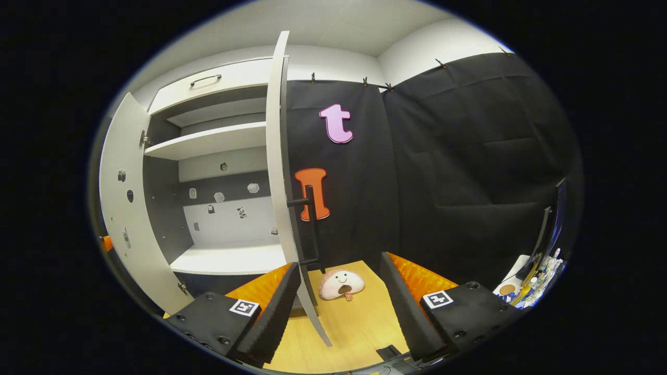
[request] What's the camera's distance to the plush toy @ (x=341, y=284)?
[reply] 651 mm
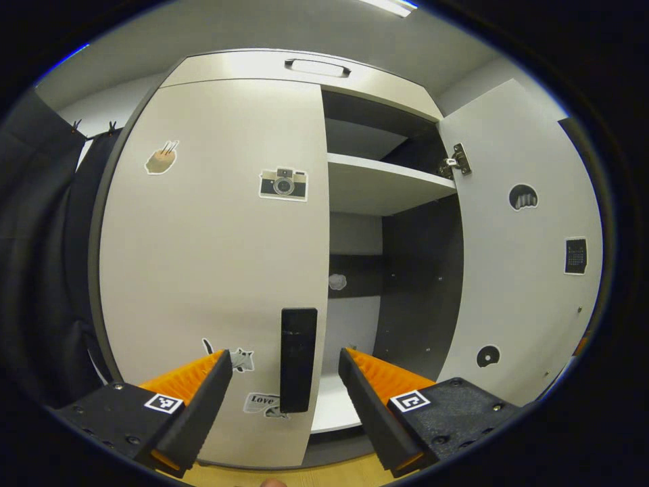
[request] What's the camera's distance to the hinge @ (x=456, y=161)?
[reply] 307 mm
